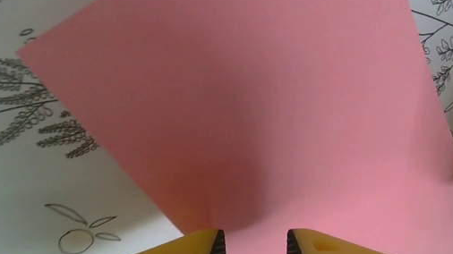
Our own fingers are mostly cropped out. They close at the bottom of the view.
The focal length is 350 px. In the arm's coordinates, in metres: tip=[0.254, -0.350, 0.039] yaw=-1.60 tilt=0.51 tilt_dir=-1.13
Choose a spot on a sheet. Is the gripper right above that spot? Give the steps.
Sheet: at (255, 97)
Spot straight below the gripper: (237, 222)
Gap right in the image ~ 0.006 m
Gap up in the image ~ 0.038 m
Image right, in the arm's axes = (cos(yaw), sin(yaw)) = (cos(-1.60), sin(-1.60)) = (-0.029, -1.000)
Image up, in the arm's axes = (-sin(yaw), cos(yaw)) = (1.000, -0.029)
Move = gap right * image right + gap up * image up = 0.006 * (-0.029, -1.000) + 0.038 * (1.000, -0.029) = (0.038, -0.007) m
Target = tip + move = (0.254, -0.350) + (0.038, -0.007) = (0.292, -0.357) m
Length of the move = sqrt(0.038**2 + (-0.007)**2) = 0.039 m
Lined up (within 0.02 m)? 0.039 >= 0.02, so no
